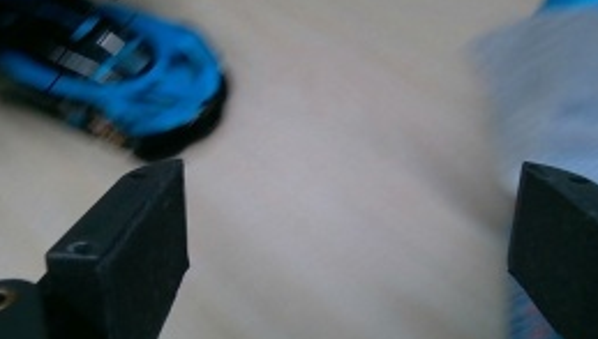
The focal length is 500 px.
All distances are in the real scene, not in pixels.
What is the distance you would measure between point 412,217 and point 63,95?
0.525 ft

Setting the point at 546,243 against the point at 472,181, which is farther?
the point at 472,181

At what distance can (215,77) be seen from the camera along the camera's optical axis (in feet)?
0.764

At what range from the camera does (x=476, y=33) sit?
0.951 feet

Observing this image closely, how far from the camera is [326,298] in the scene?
0.608 feet

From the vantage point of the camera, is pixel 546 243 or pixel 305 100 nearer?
pixel 546 243

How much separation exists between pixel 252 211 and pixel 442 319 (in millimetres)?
84

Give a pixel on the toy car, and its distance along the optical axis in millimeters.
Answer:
(100, 68), 226 millimeters

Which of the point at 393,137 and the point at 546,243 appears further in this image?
the point at 393,137

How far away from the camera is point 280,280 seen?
0.190 metres

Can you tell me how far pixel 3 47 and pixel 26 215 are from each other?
0.269 feet

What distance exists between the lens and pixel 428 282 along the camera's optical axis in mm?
191

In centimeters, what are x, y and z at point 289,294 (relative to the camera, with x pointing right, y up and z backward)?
(-0.3, -4.6, -18.6)

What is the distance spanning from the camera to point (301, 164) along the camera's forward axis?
0.734ft

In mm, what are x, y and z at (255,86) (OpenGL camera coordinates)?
(-22, 42, -255)

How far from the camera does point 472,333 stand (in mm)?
179

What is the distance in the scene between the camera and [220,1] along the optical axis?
30.1 cm

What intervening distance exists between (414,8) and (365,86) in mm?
81
